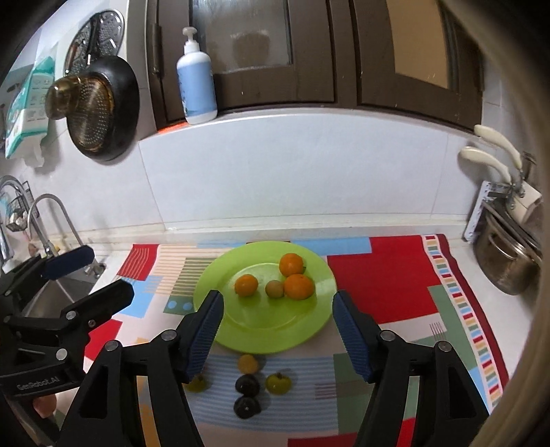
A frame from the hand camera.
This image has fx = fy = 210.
Distance of the spot at (450, 270) from the lens? (Unit: centimetres) 31.1
How much distance lies between the green plate near (240, 330) and the desk mat near (384, 275), point to point? (Unit: centimetres) 25.1
I'm checking: the green plate near (240, 330) further than 10 centimeters from the camera? (Y/N) Y.
Which one's further back, the desk mat near (384, 275) or the spot at (366, 351)? desk mat near (384, 275)
Estimate depth: the spot at (186, 344). (Unit: centimetres) 7.2
Please tell me the depth of the spot at (306, 228) as seen from the camera. (Unit: centimetres) 39.0
How far from the camera would you say the spot at (278, 197) is? (Unit: centimetres) 37.2
I want to know how far the spot at (380, 100) is from the camera. (Unit: centimetres) 30.4
